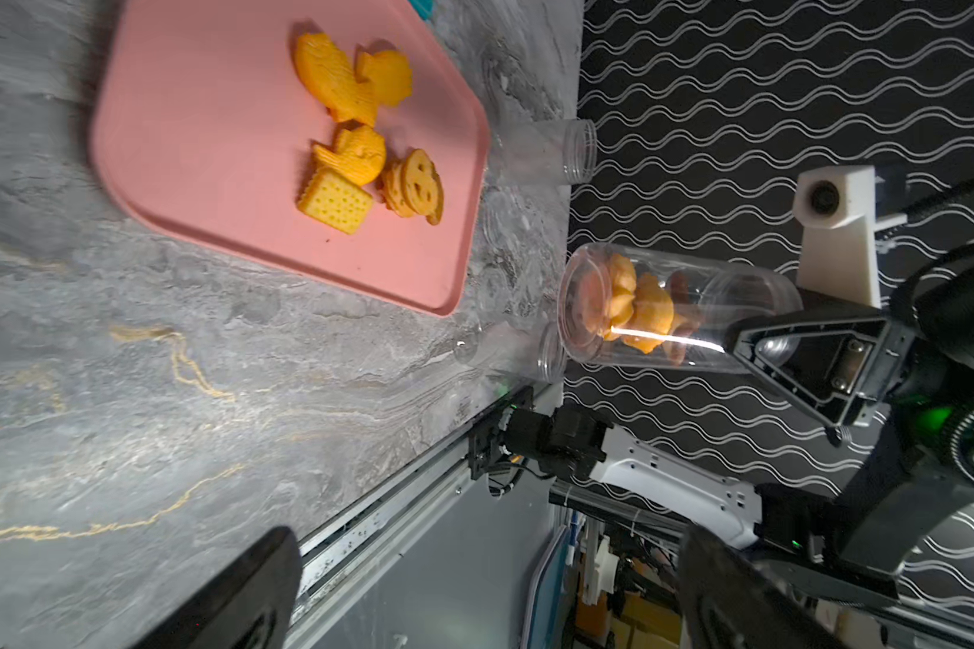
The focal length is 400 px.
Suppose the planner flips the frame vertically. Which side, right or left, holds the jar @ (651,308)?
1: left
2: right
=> 2
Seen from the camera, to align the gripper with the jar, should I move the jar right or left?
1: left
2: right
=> 1
